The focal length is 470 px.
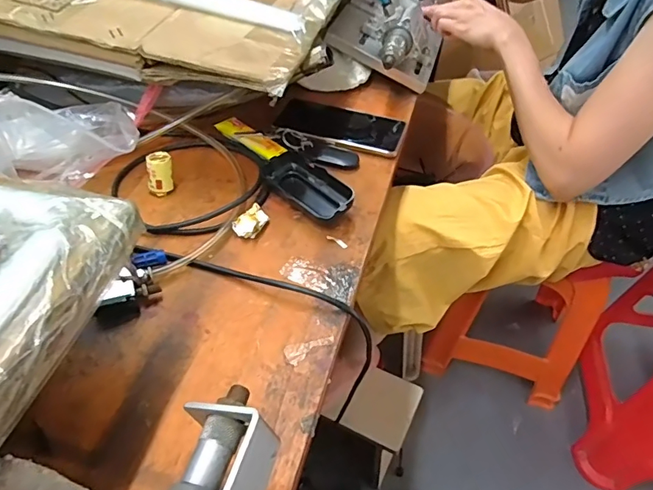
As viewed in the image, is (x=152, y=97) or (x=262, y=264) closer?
(x=262, y=264)

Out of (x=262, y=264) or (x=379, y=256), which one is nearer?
(x=262, y=264)

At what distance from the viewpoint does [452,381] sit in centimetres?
110.9

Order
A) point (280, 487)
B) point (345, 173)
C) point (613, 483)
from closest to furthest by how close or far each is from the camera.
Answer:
point (280, 487), point (345, 173), point (613, 483)

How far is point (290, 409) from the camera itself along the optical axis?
1.173 ft

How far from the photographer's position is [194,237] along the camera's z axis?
0.478 metres

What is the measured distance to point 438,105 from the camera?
3.274 ft

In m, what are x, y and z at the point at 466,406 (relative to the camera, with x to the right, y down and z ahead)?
(0.334, 0.385, 1.088)

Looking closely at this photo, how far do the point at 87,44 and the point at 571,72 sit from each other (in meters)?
0.580

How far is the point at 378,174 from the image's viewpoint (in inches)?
22.11

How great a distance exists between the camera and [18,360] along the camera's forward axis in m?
0.230

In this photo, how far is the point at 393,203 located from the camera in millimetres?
630

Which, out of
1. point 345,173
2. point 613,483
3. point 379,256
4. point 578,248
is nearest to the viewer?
point 345,173

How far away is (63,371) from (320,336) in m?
0.209

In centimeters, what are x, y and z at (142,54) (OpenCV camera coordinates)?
(-18.3, -18.9, 48.6)

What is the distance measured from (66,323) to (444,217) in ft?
1.592

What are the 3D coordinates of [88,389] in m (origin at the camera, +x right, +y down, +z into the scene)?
(-0.186, 0.113, 0.366)

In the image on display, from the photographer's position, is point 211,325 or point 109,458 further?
point 211,325

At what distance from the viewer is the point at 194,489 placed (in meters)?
0.250

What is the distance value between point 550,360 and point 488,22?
0.707 m

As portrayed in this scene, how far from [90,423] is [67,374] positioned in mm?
51

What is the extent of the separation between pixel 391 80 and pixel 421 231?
0.767 feet

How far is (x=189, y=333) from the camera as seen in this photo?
0.402 m
